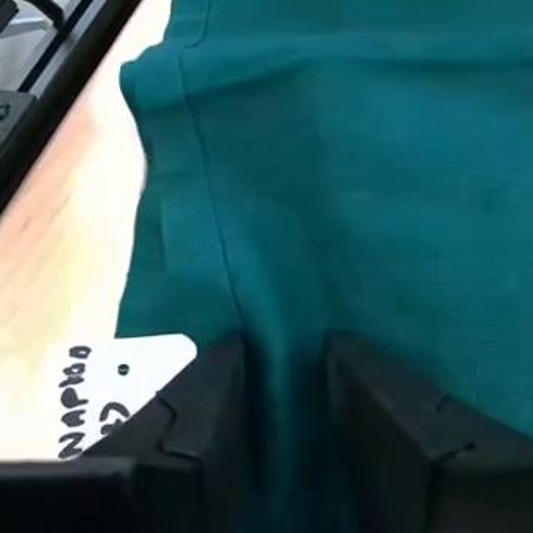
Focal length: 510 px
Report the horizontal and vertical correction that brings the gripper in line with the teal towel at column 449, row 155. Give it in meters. 0.035 m right and 0.040 m up in the gripper's own frame.
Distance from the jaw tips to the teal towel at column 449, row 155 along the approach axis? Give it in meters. About 0.018 m along the axis.
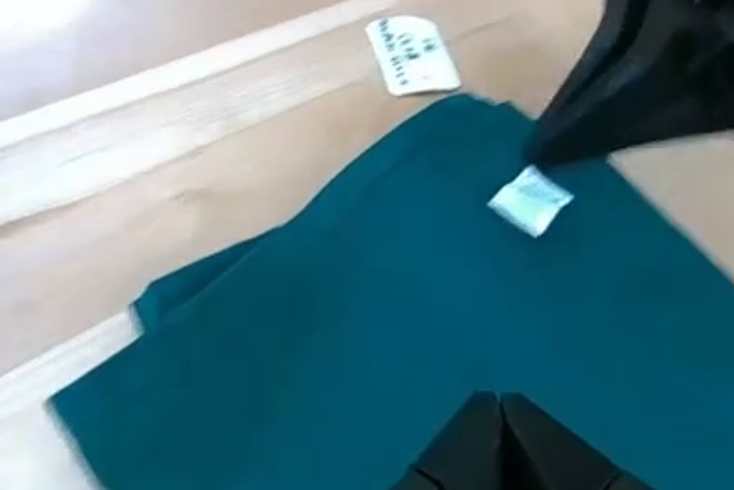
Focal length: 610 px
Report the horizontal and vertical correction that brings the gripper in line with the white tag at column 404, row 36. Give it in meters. 0.028 m left and 0.082 m up in the gripper's own frame.
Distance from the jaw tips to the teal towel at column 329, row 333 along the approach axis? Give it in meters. About 0.114 m along the axis.
